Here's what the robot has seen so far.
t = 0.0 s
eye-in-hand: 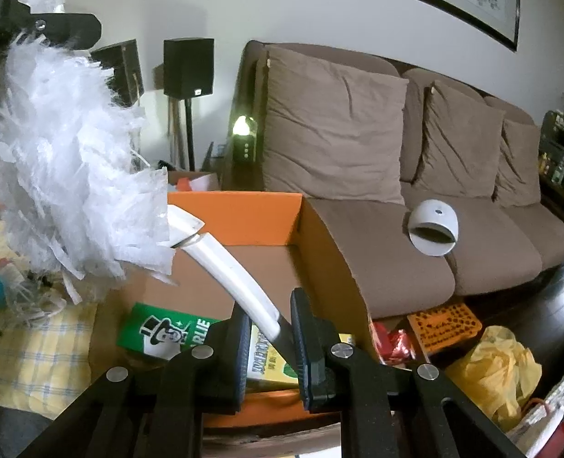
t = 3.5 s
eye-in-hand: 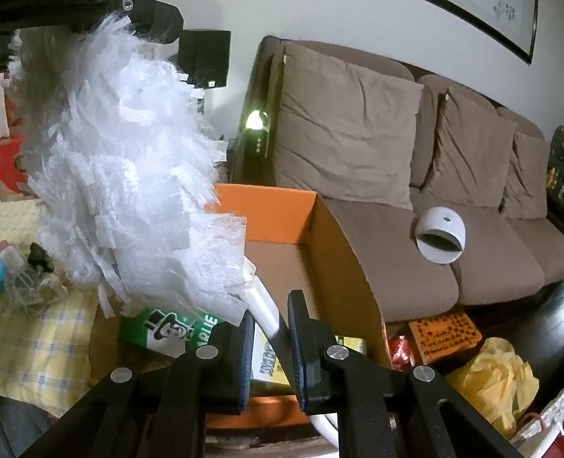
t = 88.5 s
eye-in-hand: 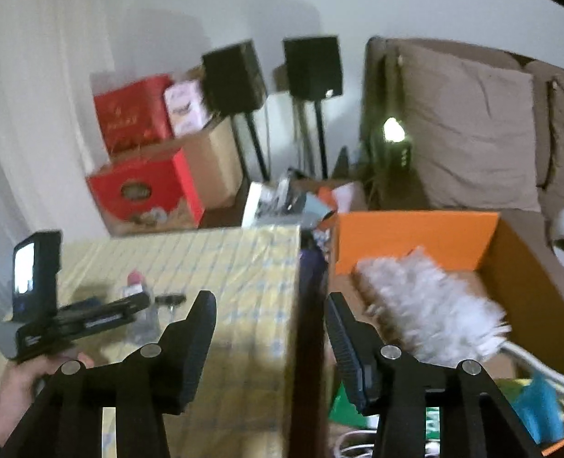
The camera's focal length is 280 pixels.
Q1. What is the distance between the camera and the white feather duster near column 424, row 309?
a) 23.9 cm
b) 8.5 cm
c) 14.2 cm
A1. a

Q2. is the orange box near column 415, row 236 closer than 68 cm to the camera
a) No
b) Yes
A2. b

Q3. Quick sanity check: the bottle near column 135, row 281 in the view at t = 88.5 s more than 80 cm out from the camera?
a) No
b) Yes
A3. a

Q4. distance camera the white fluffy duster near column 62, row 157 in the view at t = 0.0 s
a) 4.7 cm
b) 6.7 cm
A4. b

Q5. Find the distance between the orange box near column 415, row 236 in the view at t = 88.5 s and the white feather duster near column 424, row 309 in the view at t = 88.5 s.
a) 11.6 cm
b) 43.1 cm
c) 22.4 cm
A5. a

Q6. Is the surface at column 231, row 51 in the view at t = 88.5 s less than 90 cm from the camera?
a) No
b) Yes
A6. b

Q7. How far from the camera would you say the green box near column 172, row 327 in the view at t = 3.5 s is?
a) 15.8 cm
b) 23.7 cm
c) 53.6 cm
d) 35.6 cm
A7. b

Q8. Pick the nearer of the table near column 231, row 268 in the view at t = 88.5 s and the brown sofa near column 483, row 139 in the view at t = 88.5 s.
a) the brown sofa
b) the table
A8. b

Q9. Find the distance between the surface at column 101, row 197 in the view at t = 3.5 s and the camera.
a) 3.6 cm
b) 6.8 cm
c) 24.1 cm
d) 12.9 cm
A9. b

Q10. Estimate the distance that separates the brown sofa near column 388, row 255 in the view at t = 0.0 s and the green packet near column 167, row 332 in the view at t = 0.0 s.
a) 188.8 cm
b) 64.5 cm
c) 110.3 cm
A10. b

